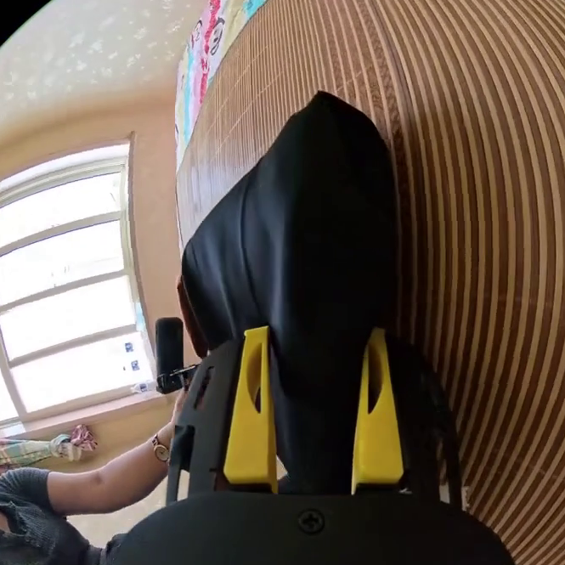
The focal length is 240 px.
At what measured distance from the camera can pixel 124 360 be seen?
1602 mm

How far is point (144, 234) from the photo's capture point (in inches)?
62.58

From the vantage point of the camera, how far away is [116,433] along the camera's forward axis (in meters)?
1.357

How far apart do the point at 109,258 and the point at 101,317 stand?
45.0 cm

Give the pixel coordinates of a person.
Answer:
(14,534)

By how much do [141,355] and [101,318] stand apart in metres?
0.441

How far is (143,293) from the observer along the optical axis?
1.597 metres

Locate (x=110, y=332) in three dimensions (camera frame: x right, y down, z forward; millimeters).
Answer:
(-1346, 313, 1570)

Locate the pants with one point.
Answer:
(302,262)

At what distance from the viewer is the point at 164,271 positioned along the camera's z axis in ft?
5.448

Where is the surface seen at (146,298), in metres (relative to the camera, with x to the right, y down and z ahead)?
(-0.999, 0.077, 1.609)

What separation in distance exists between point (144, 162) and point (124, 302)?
1047 millimetres

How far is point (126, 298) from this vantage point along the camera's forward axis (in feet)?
5.436

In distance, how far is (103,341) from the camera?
1542 millimetres

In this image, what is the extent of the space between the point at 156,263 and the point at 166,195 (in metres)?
0.498

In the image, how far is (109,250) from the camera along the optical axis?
160.7 cm

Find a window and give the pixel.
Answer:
(56,287)
